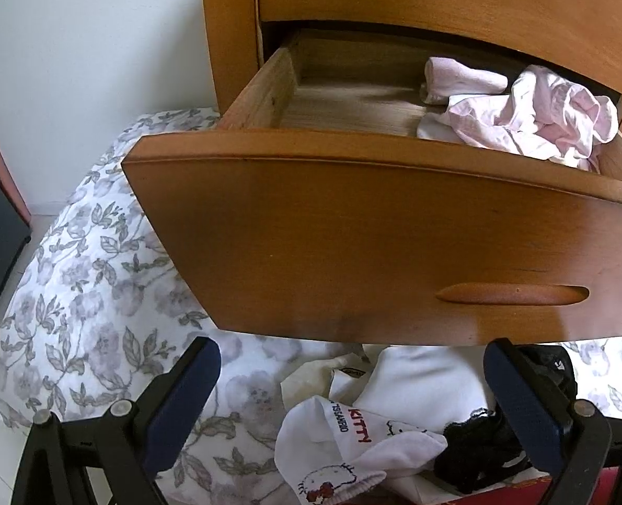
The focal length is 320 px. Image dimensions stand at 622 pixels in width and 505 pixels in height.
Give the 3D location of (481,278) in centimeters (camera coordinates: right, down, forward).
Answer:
(8.1, 1.3, 13.7)

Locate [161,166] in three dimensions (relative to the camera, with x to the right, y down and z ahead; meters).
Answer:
(-0.056, -0.032, 0.108)

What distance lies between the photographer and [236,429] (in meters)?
0.286

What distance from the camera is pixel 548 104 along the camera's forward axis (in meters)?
0.222

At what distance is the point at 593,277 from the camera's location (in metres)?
0.125

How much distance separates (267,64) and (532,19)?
0.777 feet

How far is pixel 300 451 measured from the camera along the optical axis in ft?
0.750

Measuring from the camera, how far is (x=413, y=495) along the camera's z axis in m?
0.189

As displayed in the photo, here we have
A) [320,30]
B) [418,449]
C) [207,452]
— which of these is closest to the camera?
[418,449]

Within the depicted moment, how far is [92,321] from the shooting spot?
0.363 m

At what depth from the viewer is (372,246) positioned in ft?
0.425

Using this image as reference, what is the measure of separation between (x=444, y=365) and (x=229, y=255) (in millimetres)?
208

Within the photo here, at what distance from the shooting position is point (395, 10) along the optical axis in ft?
0.658

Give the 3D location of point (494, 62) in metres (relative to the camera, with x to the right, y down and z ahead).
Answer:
(0.216, -0.233, 0.292)

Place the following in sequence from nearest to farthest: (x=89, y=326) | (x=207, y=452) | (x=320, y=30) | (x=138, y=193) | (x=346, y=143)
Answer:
(x=346, y=143), (x=138, y=193), (x=207, y=452), (x=320, y=30), (x=89, y=326)

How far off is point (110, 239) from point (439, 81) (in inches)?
19.90

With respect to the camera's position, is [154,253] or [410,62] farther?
[154,253]

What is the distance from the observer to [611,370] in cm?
26.7

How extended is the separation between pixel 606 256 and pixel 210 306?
229mm

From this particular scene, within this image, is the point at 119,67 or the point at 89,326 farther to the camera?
the point at 119,67

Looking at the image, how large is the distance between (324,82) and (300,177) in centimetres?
30.0

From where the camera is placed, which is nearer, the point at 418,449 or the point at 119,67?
the point at 418,449

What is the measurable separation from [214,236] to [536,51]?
302 mm
